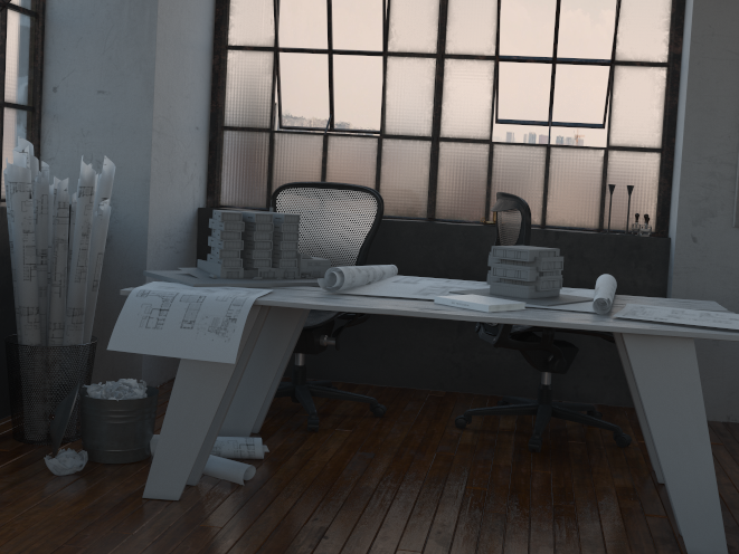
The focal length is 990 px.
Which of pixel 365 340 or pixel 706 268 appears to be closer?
pixel 706 268

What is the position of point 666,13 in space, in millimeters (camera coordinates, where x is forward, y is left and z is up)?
(5126, -1564, 1384)

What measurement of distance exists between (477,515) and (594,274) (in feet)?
7.04

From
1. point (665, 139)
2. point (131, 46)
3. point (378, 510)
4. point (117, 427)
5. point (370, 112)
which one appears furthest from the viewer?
point (370, 112)

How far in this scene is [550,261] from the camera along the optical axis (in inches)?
142

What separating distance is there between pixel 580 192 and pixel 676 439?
2444 mm

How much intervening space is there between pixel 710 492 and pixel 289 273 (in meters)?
1.68

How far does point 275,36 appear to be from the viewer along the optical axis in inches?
215

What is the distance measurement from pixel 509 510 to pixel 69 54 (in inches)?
119

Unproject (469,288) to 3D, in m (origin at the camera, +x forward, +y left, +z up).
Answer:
(3.85, -0.39, -0.05)

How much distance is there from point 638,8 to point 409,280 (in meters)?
2.21

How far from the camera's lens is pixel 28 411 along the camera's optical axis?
12.7 feet

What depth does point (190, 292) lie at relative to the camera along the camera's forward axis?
3.24 m

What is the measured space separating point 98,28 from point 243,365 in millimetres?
2199

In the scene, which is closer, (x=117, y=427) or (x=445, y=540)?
(x=445, y=540)

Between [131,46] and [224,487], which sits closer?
[224,487]

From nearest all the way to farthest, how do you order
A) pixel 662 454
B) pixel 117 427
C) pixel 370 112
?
pixel 662 454
pixel 117 427
pixel 370 112

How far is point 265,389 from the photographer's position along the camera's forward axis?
4.05 meters

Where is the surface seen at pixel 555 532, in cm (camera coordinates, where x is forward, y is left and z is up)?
(320, -60, -82)

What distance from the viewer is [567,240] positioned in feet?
16.9

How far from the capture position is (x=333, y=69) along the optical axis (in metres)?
5.49

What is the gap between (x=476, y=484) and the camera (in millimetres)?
3670

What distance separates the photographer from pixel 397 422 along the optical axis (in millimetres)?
4567
